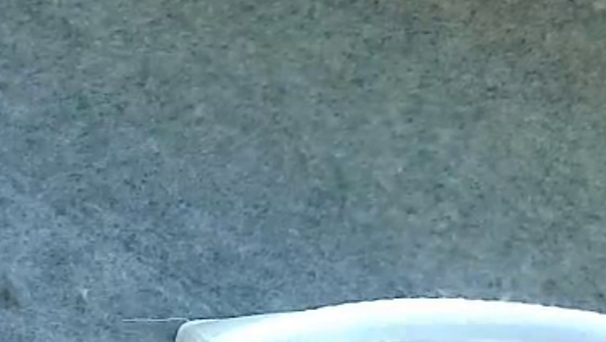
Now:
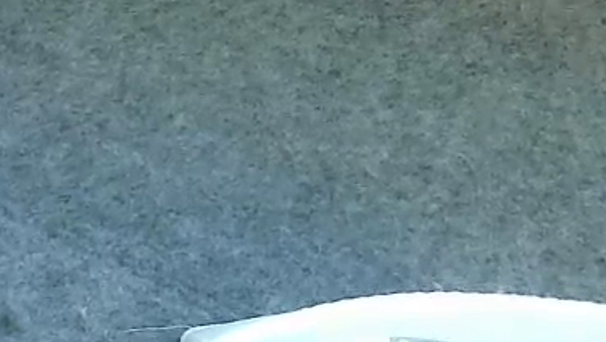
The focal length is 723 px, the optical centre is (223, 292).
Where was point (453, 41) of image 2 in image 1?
[477, 63]
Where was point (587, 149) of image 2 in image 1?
[597, 184]
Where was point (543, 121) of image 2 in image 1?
[558, 153]
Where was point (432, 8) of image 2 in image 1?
[459, 28]
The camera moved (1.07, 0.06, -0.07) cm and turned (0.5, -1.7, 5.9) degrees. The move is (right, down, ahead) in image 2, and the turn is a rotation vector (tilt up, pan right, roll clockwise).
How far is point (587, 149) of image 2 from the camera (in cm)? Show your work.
Same point in image 1: (597, 184)
Lens distortion: small
Corrected for the turn = (597, 184) rotated by (-0.5, 1.7, -5.9) degrees = (611, 149)
Parallax in x = 611 - 587 = 24 px
Pixels from centre = 611 - 223 = 388 px
Depth = (focal length × move right - pixels from centre × move ahead) / parallax = (723 × 1.07 - 388 × (-0.07)) / 24 = (773.61 - (-27.16)) / 24 = 800.77 / 24 = 33.4 cm
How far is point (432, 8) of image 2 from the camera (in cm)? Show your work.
Same point in image 1: (459, 28)
Lens distortion: small
Corrected for the turn = (459, 28) rotated by (-0.5, 1.7, -5.9) degrees = (454, 9)
Parallax in x = 454 - 432 = 22 px
Pixels from centre = 454 - 223 = 231 px
Depth = (focal length × move right - pixels from centre × move ahead) / parallax = (723 × 1.07 - 231 × (-0.07)) / 22 = (773.61 - (-16.17)) / 22 = 789.78 / 22 = 35.9 cm
